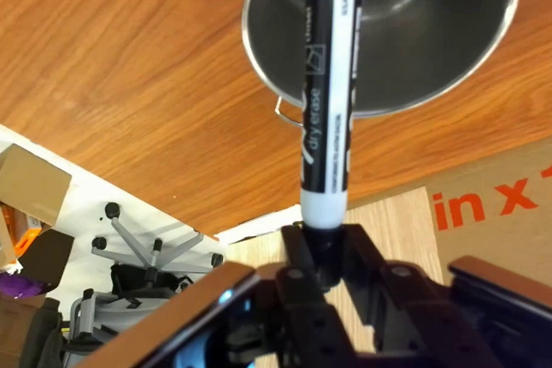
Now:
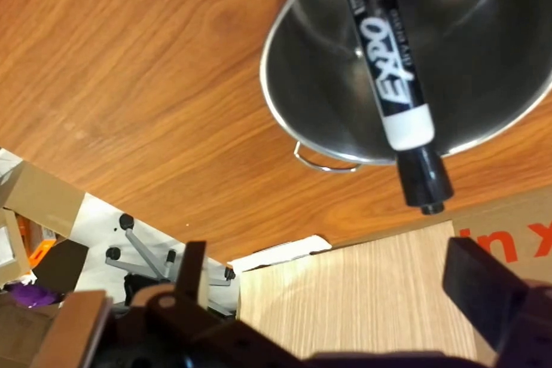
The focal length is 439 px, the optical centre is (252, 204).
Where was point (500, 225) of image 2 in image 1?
[469, 188]
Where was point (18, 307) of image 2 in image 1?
[3, 298]
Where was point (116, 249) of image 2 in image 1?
[102, 239]
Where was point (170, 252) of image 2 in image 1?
[157, 240]
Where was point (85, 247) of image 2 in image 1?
[71, 237]
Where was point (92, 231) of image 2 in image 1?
[77, 221]
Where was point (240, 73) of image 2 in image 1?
[224, 39]
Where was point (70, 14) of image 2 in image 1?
out of view
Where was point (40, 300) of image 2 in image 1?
[26, 290]
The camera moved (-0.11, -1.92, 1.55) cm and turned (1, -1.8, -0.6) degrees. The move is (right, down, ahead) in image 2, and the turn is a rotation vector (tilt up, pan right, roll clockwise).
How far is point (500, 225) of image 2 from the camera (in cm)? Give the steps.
Same point in image 1: (469, 188)
Lens distortion: small
Corrected for the turn = (469, 188) rotated by (-1, 1.8, 0.6) degrees = (486, 198)
Shift in y = 198 - 225 = -27 px
Pixels from centre = 198 - 204 = -6 px
Depth = (focal length · move down - pixels from centre · move ahead) / shift = (439 · (-1.92) - (-6) · 1.55) / (-27) = (-842.88 - (-9.3)) / (-27) = -833.58 / (-27) = 30.9 cm
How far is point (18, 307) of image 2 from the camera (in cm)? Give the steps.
Same point in image 1: (3, 298)
Lens distortion: small
Corrected for the turn = (3, 298) rotated by (-1, 1.8, 0.6) degrees = (19, 302)
Shift in y = 302 - 307 = -5 px, too small to triangulate
Depth ≈ 258.1 cm
